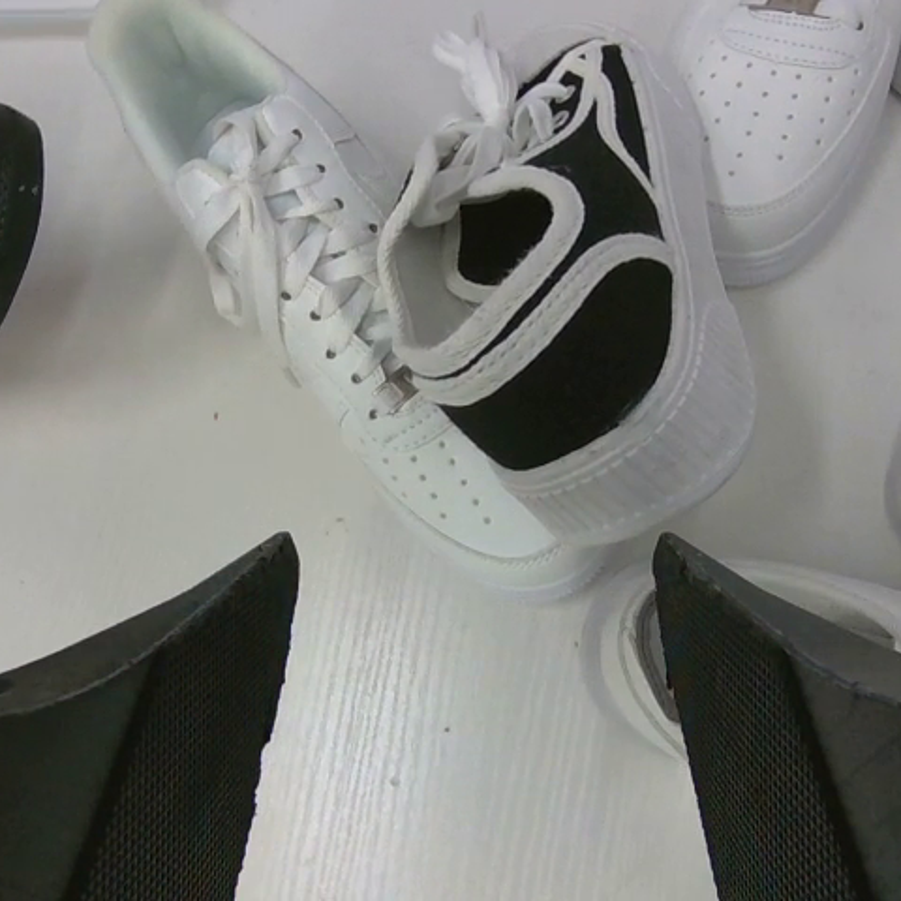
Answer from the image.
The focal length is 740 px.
Held up as a printed transparency and seen from its printed side, which side of the black-and-white sneaker seen at (565, 318) would the white sneaker seen at (278, 192) be on, right or left?
left

Suppose the white sneaker seen at (278, 192) stays put and the black-and-white sneaker seen at (565, 318) is blown away from it. Would the black-and-white sneaker seen at (565, 318) drift to the right in the photo?
yes

